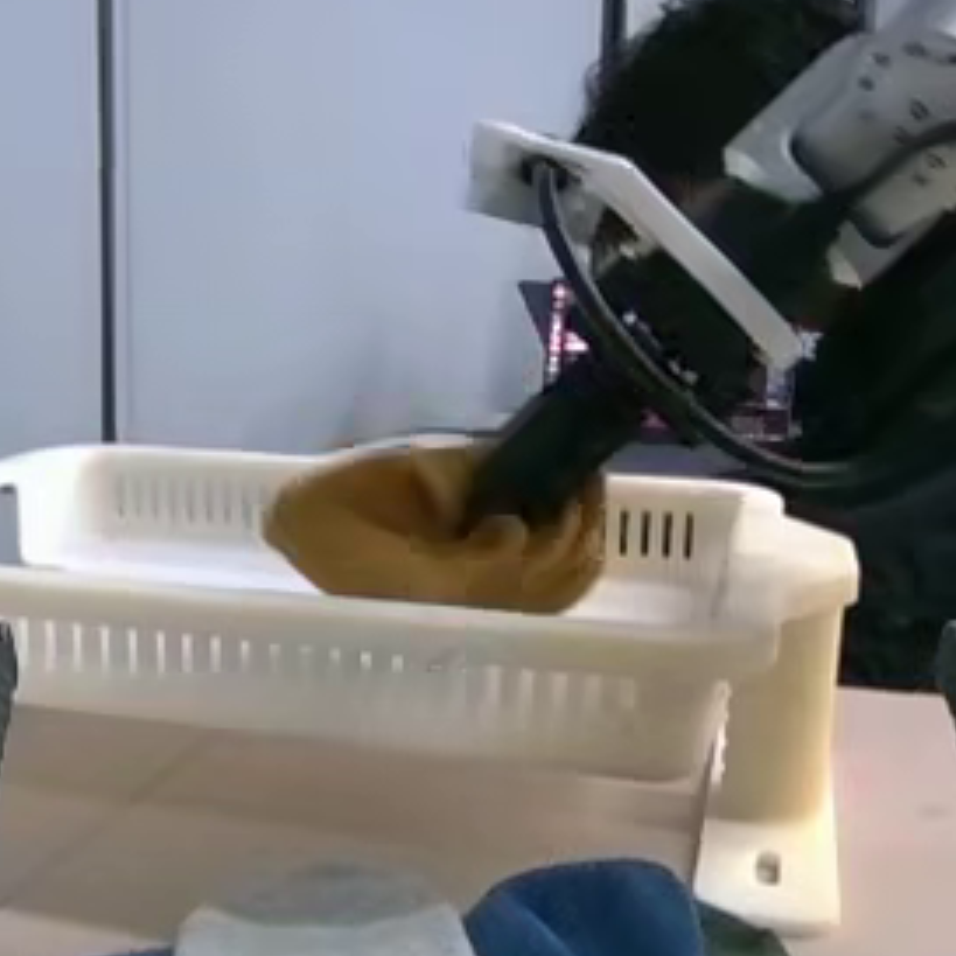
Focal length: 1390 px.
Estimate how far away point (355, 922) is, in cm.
37.4
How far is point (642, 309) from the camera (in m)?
0.404
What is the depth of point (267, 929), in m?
0.373
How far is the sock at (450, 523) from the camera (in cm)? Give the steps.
Actual span ≈ 11.0 cm
Edge pixels: (268, 508), (603, 537)
Apparent span = √((603 - 268)² + (537 - 508)²) = 336 px
Depth = focal length × actual span / apparent span = 1390 × 11.0 / 336 = 45.5 cm
